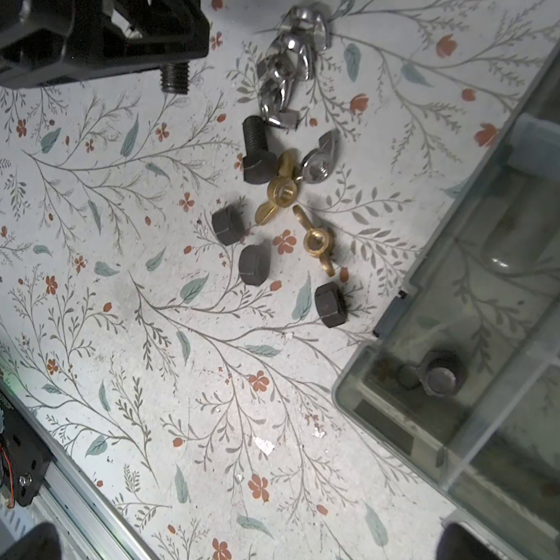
Query: Suppose the black bolt at column 440, row 376 is rotated so it points at the black screw at column 255, row 150. Does it then point right or left in the camera's view?
Result: left
Query: The arm sets a ruler down so it separates the black bolt at column 440, row 376 from the black screw at column 255, row 150. Which side of the ruler is the black screw at column 255, row 150 on in the image, left or right?
Result: left
